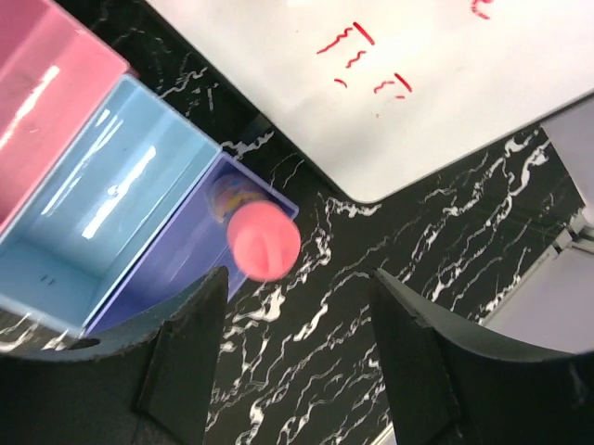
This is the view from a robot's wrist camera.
Question: The gripper needs to line up with the purple-blue bin at column 190, row 246; what side-to-side move does that take?
Answer: left 0.098 meters

Question: What lateral offset separates the pink bin at column 58, row 71 from the gripper's fingertips?
Answer: left 0.175 meters

Question: How far to go forward till I'm level with the pink bin at column 58, row 71?
Answer: 0.176 meters

Question: What distance along the pointing axis separates the jaws from the purple-blue bin at column 190, row 246?
Answer: 0.119 meters

